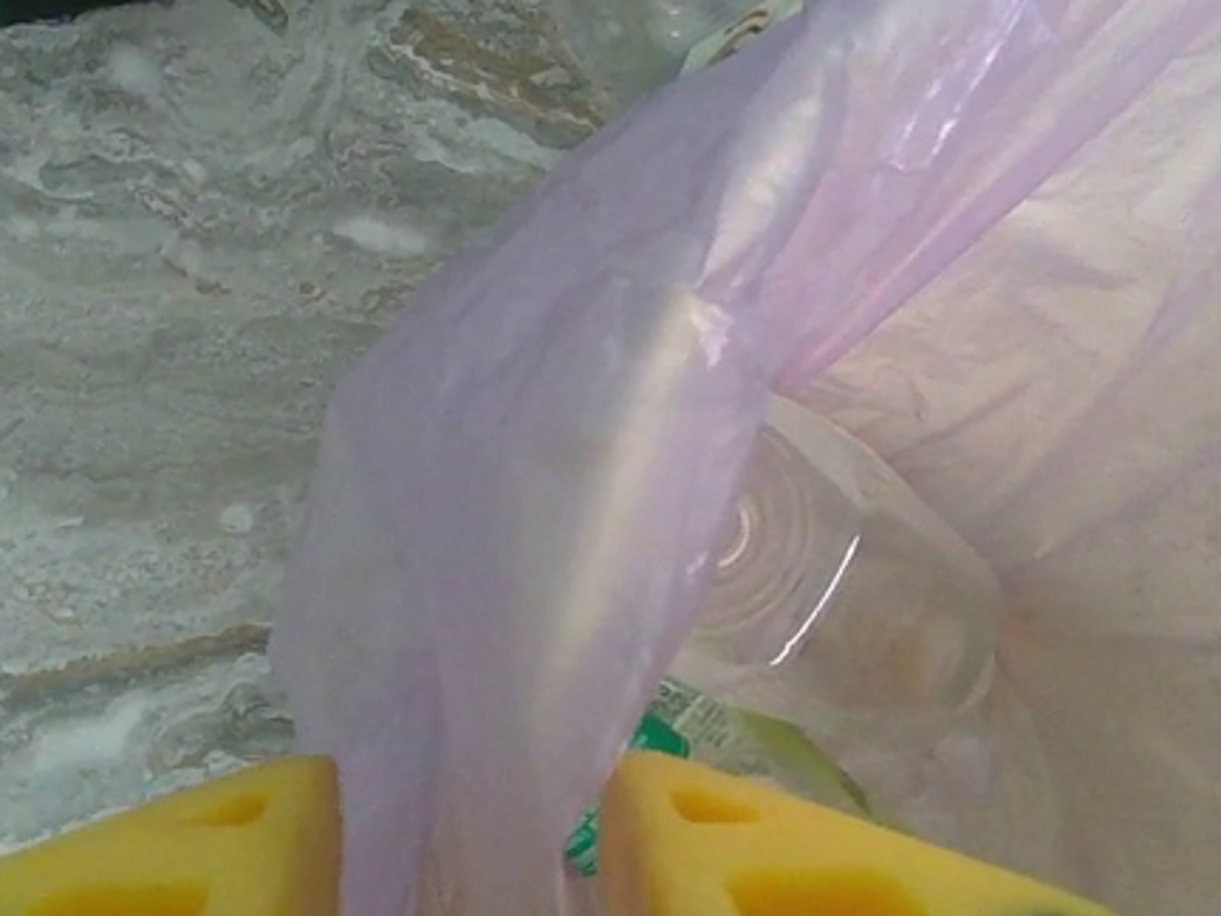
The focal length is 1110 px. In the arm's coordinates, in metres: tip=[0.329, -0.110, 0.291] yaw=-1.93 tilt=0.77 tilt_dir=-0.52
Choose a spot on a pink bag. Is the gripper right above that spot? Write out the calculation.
Pink bag: pixel (1103, 394)
Where the gripper would land: (336, 772)
Error right in the picture ≈ 0.143 m
Error up in the picture ≈ 0.073 m
Picture right, in the arm's axes = (cos(yaw), sin(yaw)) = (cos(-1.93), sin(-1.93)) = (-0.352, -0.936)
Picture up, in the arm's axes = (-sin(yaw), cos(yaw)) = (0.936, -0.352)
Move = error right × picture right + error up × picture up = 0.143 × (-0.352, -0.936) + 0.073 × (0.936, -0.352) = (0.018, -0.160) m
Goal = tip + move = (0.329, -0.110) + (0.018, -0.160) = (0.347, -0.270) m
Length of the move = √(0.018² + (-0.160)²) = 0.161 m
Lined up (within 0.02 m)? 0.161 ≥ 0.02, so no
